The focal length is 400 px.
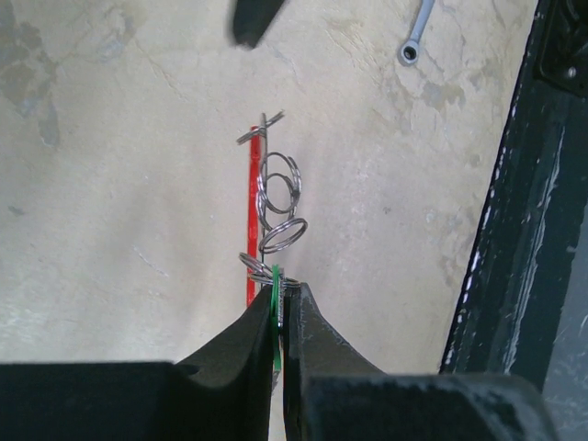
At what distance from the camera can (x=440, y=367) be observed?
0.362m

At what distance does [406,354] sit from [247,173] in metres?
0.215

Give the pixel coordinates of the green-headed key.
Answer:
[275,276]

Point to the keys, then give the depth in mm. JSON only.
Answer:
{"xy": [260, 128], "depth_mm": 335}

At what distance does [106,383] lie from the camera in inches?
1.27

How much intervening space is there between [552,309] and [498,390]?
0.439 metres

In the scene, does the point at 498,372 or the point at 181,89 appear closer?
the point at 181,89

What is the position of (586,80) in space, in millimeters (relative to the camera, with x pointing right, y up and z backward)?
(314, 150, -411)

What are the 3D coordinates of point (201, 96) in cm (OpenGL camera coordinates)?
(-7.5, 10.1, -32.6)

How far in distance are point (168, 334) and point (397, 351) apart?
19.7 centimetres

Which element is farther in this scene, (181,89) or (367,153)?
(367,153)

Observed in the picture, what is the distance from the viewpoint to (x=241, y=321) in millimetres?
103

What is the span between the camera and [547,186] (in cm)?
39.9

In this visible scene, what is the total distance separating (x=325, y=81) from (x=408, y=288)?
201 mm

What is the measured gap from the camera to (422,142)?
37.2 centimetres

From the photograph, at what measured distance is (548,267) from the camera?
15.36 inches

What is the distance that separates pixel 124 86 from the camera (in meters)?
0.312

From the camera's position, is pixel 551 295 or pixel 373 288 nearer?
pixel 373 288

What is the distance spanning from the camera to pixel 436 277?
0.367 meters
